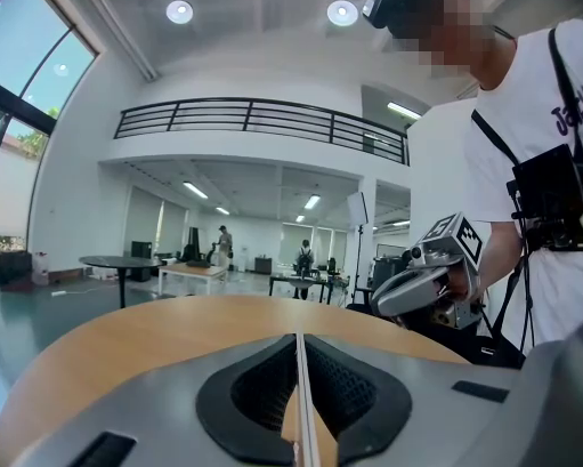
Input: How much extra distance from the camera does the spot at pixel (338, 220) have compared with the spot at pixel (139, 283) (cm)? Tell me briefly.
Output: Close to 200 cm.
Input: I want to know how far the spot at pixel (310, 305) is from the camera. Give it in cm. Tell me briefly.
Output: Somewhere near 69 cm.
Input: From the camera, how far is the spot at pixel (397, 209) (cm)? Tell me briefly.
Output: Estimated at 418 cm.
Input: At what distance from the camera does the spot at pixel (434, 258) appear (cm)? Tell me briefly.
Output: Approximately 19 cm.
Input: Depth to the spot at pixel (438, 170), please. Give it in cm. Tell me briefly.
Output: Maybe 199 cm.
